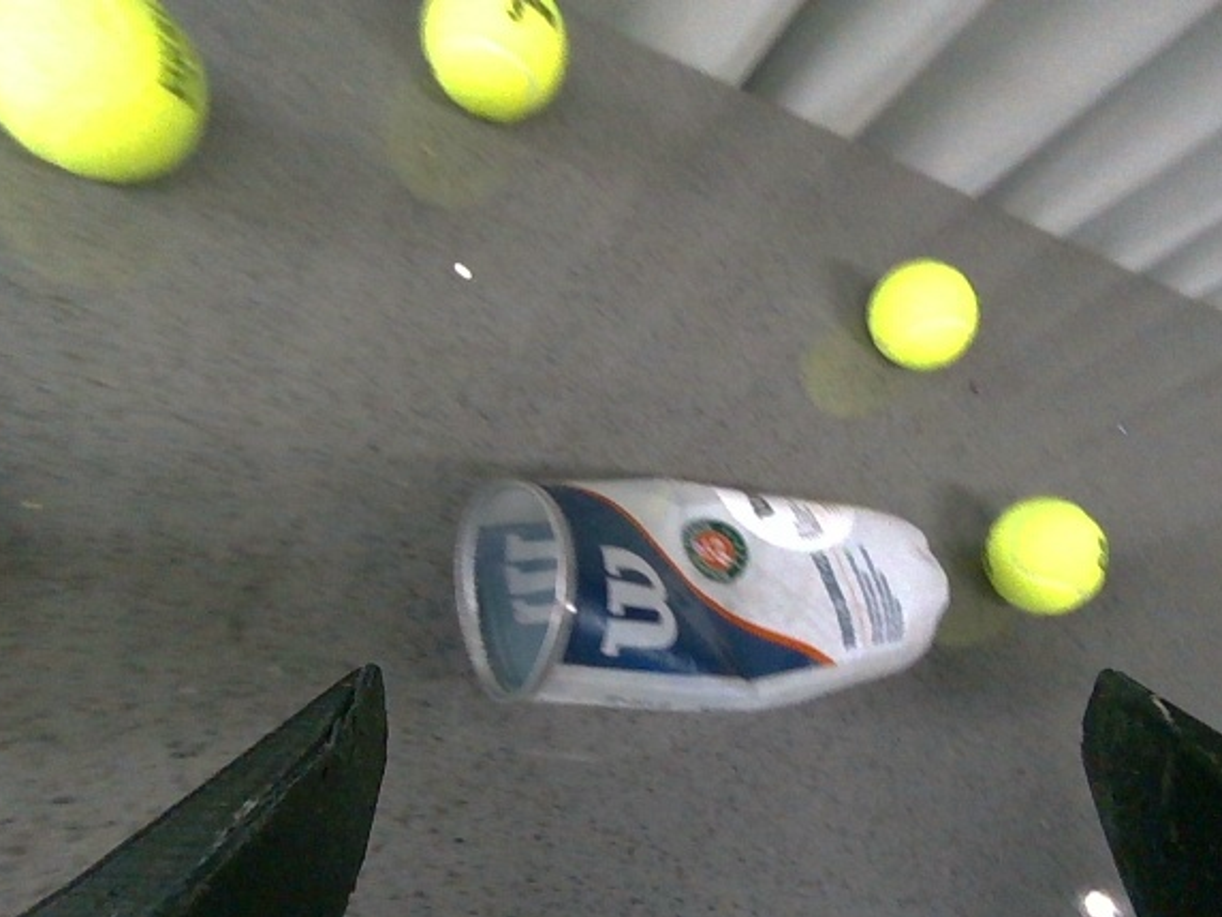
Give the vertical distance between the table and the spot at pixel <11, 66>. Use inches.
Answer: 1.7
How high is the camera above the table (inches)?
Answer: 11.3
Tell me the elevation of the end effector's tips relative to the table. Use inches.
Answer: 8.1
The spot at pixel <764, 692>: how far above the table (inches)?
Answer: 2.0
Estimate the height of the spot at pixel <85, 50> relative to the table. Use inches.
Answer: 2.2
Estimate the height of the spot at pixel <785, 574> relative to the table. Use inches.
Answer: 2.5
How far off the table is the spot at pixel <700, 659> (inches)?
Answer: 2.4
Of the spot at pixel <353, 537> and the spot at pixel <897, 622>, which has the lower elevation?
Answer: spot at pixel <353, 537>
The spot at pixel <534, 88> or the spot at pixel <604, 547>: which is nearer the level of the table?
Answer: spot at pixel <534, 88>
